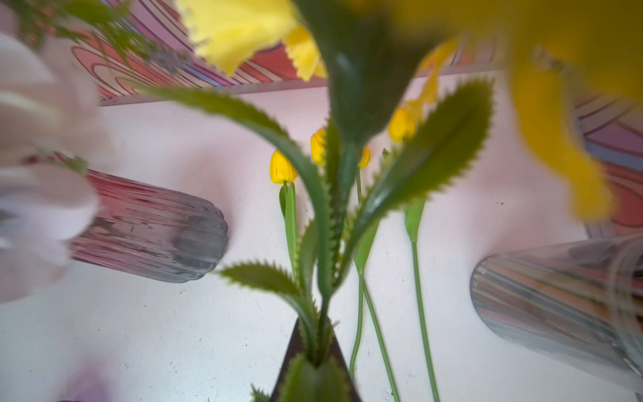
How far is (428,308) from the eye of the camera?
0.251 m

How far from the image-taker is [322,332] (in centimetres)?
8.1

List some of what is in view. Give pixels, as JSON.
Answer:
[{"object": "clear ribbed vase", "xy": [557, 302]}]

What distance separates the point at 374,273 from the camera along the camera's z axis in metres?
0.271

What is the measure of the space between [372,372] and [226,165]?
0.318 meters

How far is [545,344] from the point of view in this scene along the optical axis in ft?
0.566

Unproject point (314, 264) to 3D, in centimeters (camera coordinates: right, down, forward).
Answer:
(0.1, 2.3, 8.8)

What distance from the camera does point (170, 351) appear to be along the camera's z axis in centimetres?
28.5

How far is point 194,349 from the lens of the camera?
28.0 cm

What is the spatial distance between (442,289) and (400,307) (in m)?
0.051

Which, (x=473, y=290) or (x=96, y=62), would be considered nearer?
(x=473, y=290)

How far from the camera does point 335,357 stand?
0.070 meters

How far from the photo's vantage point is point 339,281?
82 mm

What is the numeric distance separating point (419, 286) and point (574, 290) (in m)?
0.130

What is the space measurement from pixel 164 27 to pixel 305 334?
17.25 inches

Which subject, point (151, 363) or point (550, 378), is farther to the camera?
point (151, 363)

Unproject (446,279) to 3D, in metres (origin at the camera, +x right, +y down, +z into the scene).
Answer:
(0.156, 0.084, 0.256)

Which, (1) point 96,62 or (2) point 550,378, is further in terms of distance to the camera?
(1) point 96,62
